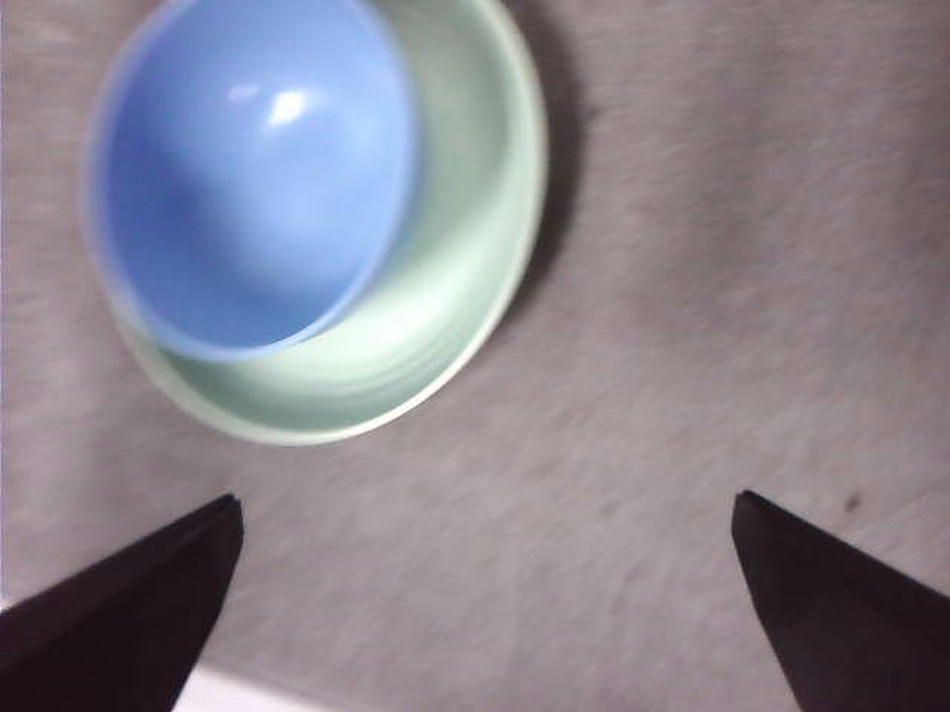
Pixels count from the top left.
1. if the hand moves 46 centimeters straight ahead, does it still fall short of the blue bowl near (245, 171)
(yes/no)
No
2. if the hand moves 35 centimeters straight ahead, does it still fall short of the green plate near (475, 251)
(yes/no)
No
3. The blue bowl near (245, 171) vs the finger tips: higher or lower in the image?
The blue bowl near (245, 171) is higher in the image.
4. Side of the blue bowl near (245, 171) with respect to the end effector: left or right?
That's left.
